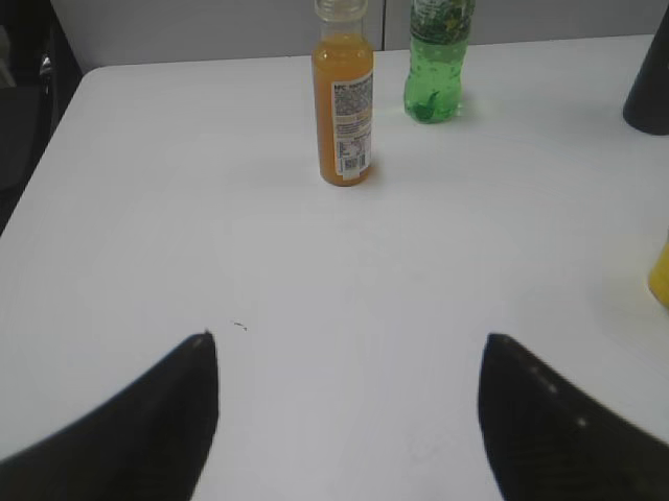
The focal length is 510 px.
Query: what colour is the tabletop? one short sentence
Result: The tabletop is white.
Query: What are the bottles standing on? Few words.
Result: on the table
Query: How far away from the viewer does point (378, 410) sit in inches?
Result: 13.9 inches
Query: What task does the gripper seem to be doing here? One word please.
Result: Reaching
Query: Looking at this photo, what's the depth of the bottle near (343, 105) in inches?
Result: 17.1 inches
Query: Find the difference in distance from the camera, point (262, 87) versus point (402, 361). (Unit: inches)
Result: 10.0 inches
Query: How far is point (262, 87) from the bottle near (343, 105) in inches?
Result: 9.1 inches
